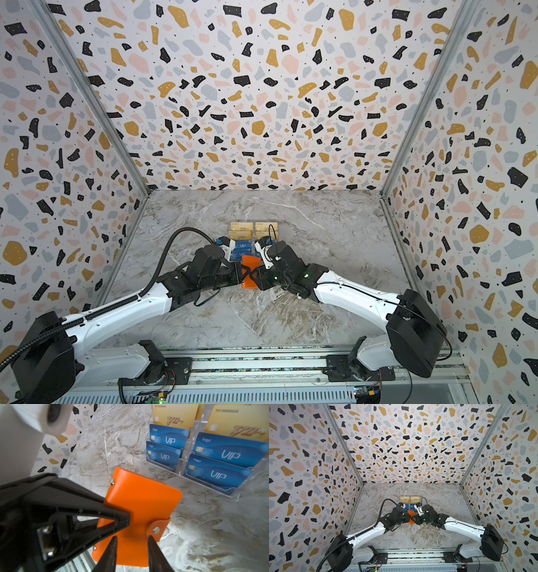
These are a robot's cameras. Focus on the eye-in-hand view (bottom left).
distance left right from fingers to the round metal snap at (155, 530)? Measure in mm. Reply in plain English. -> 28 millimeters right.
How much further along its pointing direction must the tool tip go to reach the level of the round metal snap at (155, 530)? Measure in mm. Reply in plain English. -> Approx. 15 millimeters.
